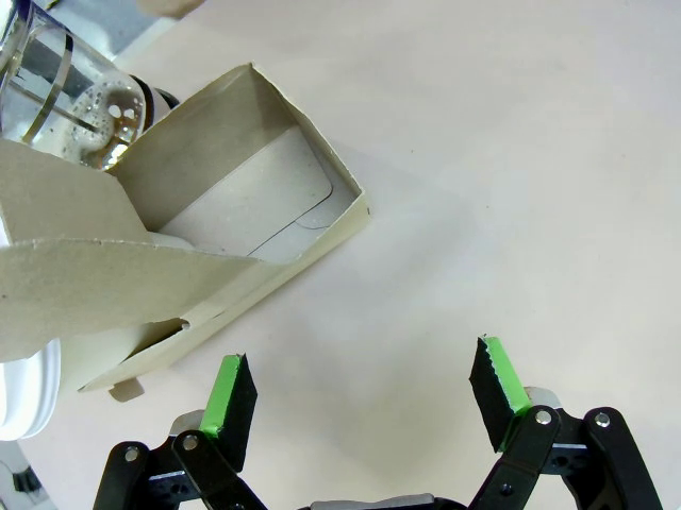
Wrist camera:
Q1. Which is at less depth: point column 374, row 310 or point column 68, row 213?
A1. point column 68, row 213

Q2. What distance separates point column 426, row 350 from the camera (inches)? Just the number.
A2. 9.1

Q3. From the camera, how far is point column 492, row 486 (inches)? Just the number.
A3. 2.6

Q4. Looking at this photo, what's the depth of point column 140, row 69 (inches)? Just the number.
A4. 10.8

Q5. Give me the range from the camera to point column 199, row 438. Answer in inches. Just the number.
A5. 3.5

